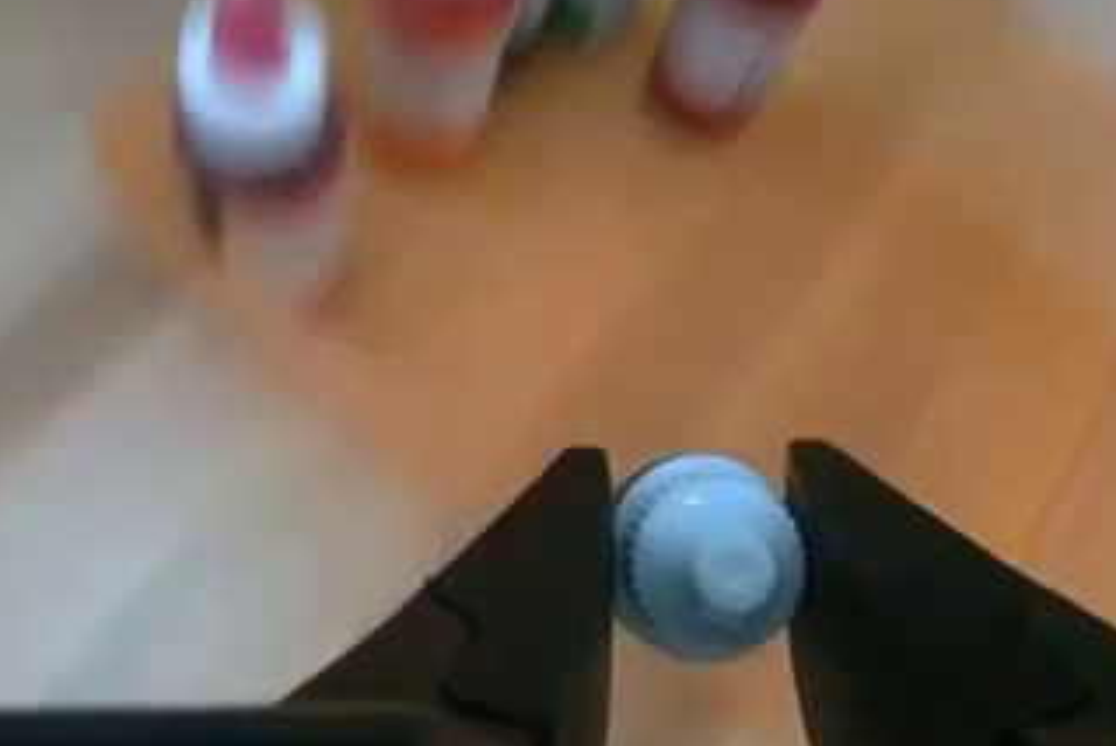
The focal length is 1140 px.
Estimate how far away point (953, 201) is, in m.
0.351
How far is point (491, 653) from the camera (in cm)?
6.6
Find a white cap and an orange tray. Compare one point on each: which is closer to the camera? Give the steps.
White cap: at (711, 569), depth ≈ 10.5 cm
Orange tray: at (960, 274), depth ≈ 34.1 cm
Compare the depths: 10.5 < 34.1
Closer to the camera: white cap
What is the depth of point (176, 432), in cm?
27.4
